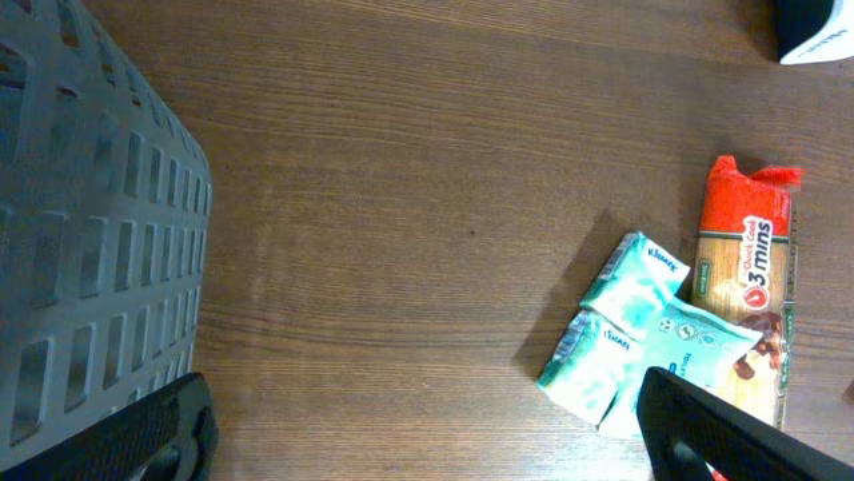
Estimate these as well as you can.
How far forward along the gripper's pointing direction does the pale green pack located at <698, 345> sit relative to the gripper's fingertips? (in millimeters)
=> 207 mm
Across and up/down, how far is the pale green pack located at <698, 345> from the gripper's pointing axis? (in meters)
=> Right: 0.220 m, down: 0.158 m
